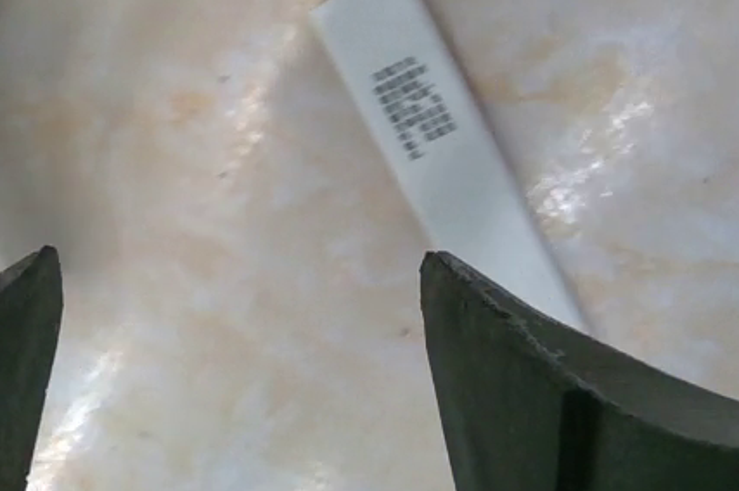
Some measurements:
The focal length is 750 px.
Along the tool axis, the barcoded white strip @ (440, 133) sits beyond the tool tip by 0.06 metres.
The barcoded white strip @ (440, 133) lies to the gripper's right.
